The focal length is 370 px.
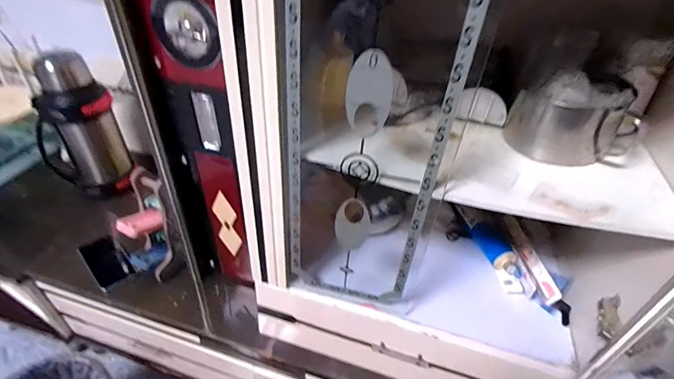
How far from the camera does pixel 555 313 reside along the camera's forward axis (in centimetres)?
61.1

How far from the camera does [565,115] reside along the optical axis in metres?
0.48

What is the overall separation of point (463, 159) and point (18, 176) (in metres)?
1.20

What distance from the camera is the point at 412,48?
0.64 m

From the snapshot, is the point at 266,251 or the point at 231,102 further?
the point at 266,251

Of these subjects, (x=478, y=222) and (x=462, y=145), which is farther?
(x=478, y=222)

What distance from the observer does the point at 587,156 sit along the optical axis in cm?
47.8

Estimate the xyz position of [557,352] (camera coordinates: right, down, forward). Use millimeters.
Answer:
(351, 260, 595)

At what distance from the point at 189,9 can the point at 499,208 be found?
1.496 feet

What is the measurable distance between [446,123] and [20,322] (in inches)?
48.22

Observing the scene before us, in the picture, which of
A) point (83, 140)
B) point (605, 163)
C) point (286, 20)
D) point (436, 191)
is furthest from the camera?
point (83, 140)

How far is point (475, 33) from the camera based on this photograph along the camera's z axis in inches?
13.05

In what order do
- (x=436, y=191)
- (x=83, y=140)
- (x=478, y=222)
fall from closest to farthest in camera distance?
1. (x=436, y=191)
2. (x=478, y=222)
3. (x=83, y=140)

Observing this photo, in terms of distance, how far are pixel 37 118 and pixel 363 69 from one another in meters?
0.89

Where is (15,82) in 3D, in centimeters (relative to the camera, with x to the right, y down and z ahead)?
(-90.9, -30.2, 105.2)

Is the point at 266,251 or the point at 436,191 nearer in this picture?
the point at 436,191

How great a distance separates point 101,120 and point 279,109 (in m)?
0.71

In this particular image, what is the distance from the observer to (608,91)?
0.46 meters

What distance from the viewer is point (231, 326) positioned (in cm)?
88.1

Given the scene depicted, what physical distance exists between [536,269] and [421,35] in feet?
1.48

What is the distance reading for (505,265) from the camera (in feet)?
2.13

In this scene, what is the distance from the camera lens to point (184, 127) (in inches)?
23.85

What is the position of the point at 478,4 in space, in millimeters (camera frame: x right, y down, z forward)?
(119, -157, 317)
